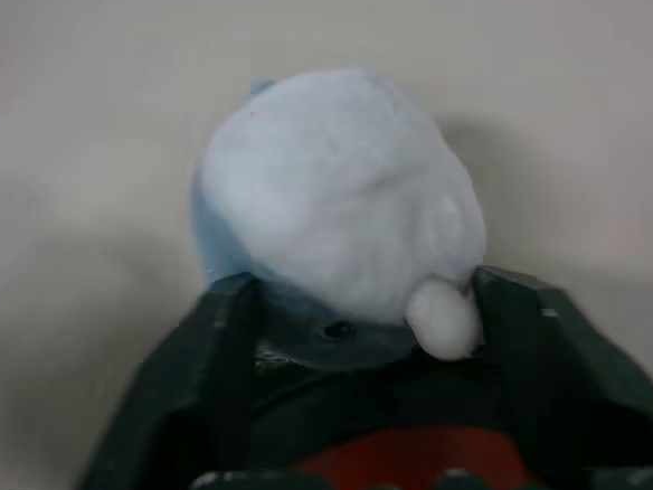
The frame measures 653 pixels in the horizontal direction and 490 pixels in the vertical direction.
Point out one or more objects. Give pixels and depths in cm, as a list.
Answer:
- small grey wad (332, 191): 8.4 cm

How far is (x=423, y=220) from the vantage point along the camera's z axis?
0.090 metres

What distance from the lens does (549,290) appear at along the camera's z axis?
7.7cm

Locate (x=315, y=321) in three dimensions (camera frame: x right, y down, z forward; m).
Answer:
(-0.002, 0.016, 0.091)

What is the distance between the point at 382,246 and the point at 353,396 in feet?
0.144

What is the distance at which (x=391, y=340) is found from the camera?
0.308ft

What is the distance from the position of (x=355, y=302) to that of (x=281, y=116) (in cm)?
4.2

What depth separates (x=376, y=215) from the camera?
8.6cm

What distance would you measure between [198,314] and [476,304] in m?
0.057

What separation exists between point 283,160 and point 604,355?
0.064 metres

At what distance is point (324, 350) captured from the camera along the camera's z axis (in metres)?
0.097

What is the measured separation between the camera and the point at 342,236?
8.3 cm

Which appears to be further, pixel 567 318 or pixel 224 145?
pixel 224 145

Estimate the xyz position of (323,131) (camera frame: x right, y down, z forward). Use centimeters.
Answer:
(-0.1, -2.3, 9.0)

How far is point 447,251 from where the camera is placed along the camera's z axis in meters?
0.091

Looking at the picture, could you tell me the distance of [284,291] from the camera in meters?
0.090

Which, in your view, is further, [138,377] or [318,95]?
[318,95]
